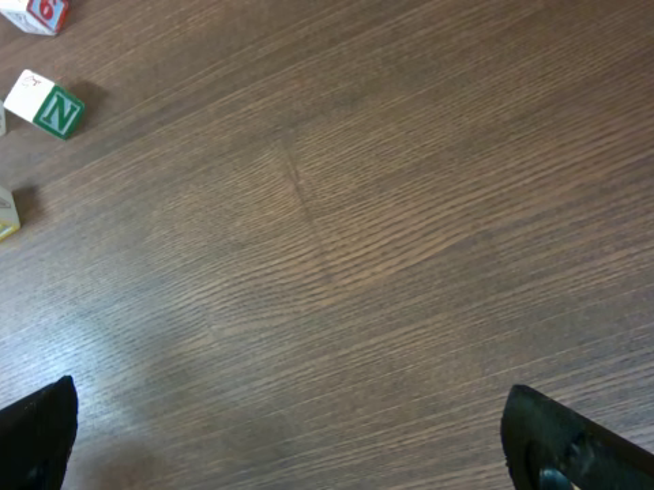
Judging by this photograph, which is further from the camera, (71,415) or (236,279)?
(236,279)

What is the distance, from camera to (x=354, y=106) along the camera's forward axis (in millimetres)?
263

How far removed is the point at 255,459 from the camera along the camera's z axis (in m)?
0.23

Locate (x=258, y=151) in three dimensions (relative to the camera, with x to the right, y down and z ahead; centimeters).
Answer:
(-4.2, -5.7, 26.7)

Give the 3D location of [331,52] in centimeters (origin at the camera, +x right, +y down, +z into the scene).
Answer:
(0.2, -11.9, 27.3)

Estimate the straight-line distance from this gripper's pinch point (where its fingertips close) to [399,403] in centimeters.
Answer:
14.4

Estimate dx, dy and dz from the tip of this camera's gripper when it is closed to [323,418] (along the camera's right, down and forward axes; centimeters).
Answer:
(0.6, 5.5, 13.4)

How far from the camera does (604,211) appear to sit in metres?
0.23

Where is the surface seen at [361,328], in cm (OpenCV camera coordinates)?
(1.8, 4.4, 23.5)

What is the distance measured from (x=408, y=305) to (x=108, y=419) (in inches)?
7.25

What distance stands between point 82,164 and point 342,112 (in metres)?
0.18

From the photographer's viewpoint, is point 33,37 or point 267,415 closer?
point 267,415

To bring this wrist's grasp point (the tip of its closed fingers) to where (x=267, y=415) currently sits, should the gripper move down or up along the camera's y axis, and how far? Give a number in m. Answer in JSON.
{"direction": "down", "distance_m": 0.056}

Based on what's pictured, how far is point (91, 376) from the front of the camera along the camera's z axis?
0.25 meters

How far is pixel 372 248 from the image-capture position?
0.797ft

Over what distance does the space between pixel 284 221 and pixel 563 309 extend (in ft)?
0.49

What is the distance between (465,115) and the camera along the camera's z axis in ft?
0.82

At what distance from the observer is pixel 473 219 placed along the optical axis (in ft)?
0.78

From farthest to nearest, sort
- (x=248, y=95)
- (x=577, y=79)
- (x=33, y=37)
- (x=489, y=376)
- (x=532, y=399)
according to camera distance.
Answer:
1. (x=33, y=37)
2. (x=248, y=95)
3. (x=577, y=79)
4. (x=489, y=376)
5. (x=532, y=399)

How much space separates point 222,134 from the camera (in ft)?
0.90

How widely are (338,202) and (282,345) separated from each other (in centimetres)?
8.5

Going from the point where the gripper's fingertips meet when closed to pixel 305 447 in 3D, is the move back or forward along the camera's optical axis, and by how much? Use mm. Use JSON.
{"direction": "forward", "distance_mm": 133}

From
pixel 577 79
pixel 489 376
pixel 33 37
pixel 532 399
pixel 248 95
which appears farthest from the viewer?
pixel 33 37

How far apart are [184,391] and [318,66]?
0.687 feet

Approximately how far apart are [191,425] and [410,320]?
0.436ft

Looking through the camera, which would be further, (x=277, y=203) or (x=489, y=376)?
(x=277, y=203)

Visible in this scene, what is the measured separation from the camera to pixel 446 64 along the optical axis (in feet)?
0.85
